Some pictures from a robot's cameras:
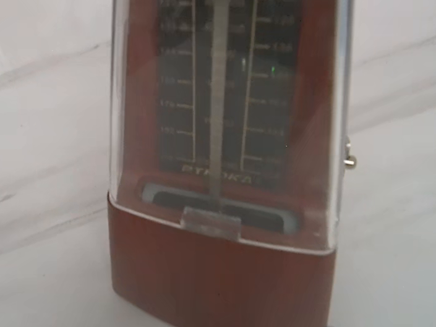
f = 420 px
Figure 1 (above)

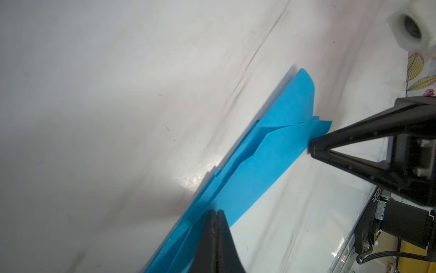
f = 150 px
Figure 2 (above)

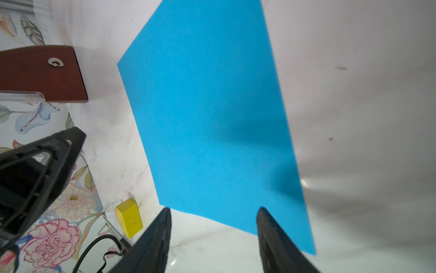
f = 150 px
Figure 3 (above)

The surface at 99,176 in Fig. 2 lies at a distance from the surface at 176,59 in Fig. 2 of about 59 mm.
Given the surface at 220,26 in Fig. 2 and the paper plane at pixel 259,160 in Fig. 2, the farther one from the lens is the paper plane at pixel 259,160 in Fig. 2.
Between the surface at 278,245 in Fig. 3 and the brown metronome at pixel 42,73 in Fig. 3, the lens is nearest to the surface at 278,245 in Fig. 3.
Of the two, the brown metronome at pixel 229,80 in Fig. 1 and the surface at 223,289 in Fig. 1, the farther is the surface at 223,289 in Fig. 1.
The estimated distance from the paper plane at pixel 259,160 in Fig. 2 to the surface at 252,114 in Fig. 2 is 33 mm.
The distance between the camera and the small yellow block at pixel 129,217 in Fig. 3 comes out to 296 mm.
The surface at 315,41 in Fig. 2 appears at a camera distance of 140 mm.
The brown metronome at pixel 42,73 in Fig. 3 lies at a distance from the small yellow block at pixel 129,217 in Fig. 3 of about 302 mm.
